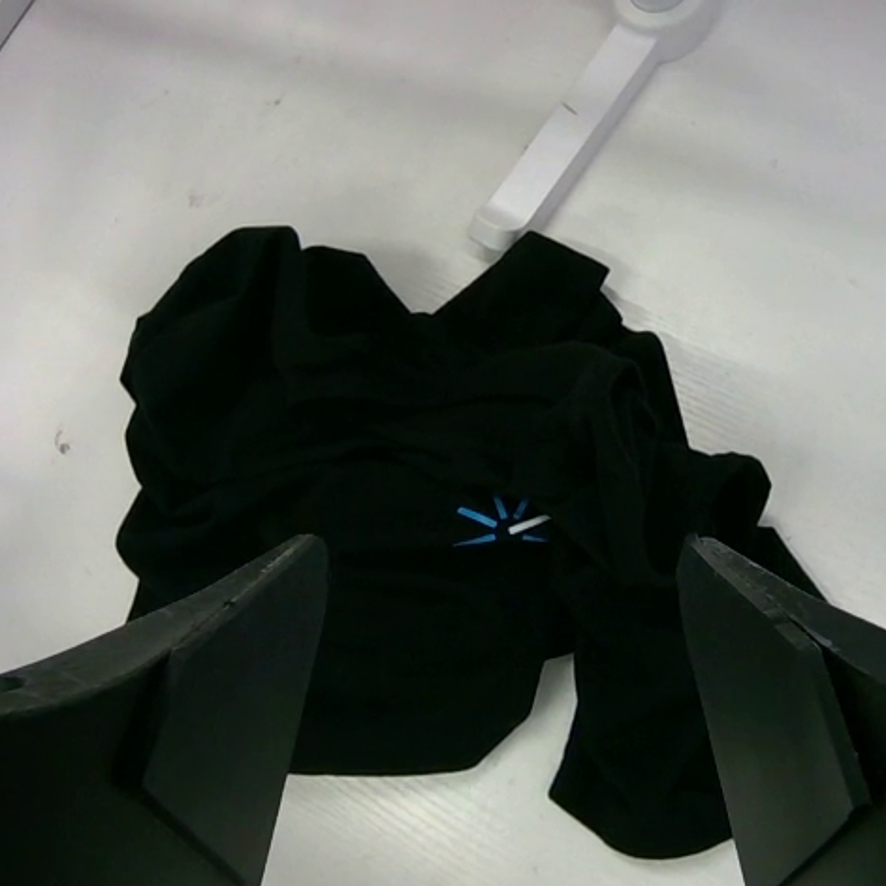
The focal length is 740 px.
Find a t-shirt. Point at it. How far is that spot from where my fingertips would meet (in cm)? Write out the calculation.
Where the fingertips would meet: at (499, 552), depth ≈ 14.9 cm
T-shirt: at (375, 527), depth ≈ 35.1 cm
Forward = object depth − fingertip depth = 35.1 − 14.9 = 20.2 cm
Right of the fingertips ≈ -5.9 cm
Down from the fingertips ≈ 1.7 cm
Straight-line distance = √(forward² + right² + down²) = √(20.2² + (-5.9)² + 1.7²) = 21.1 cm
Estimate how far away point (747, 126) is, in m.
0.43
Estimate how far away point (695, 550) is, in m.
0.14
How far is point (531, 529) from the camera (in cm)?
33.4
